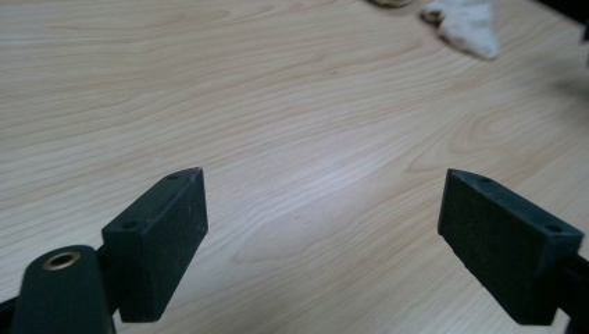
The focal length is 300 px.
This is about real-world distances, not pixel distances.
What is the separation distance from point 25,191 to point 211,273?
100mm

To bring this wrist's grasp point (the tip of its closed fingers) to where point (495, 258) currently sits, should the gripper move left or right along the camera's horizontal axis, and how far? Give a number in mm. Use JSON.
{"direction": "right", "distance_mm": 40}

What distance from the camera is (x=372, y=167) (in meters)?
0.208

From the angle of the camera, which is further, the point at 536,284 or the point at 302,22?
the point at 302,22

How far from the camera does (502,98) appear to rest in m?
0.309

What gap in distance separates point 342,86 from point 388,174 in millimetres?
92

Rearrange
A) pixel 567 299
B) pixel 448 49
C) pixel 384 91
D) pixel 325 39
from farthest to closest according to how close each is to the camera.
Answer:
pixel 448 49
pixel 325 39
pixel 384 91
pixel 567 299

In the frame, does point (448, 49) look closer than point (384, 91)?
No

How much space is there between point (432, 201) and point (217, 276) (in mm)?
145

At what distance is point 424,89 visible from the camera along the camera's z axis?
0.286 m

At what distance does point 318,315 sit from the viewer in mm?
142

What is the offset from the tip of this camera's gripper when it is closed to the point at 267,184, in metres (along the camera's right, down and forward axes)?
(-0.026, 0.003, 0.067)

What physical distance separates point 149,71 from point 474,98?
11.58 inches

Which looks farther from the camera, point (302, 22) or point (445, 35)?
point (445, 35)

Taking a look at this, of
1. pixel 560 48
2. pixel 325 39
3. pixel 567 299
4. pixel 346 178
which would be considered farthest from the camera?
pixel 560 48

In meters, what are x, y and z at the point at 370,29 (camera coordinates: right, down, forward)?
(0.085, -0.154, 0.338)

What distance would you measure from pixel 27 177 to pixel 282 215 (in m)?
0.131

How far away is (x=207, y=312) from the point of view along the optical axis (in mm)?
132

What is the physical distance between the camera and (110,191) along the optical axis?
0.510ft

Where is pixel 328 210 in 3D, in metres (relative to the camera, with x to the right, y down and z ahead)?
(0.020, 0.026, 0.178)

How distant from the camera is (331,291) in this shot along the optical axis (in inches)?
5.91

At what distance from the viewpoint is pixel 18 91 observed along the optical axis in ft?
0.591

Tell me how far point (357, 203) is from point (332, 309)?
0.214ft

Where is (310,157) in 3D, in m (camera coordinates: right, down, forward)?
(0.010, -0.006, 0.201)

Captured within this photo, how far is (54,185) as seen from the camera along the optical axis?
15.0 cm

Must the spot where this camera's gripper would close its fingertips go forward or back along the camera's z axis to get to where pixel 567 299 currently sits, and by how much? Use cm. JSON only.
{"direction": "back", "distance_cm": 5.2}

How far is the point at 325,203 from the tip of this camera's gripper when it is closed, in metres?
0.070
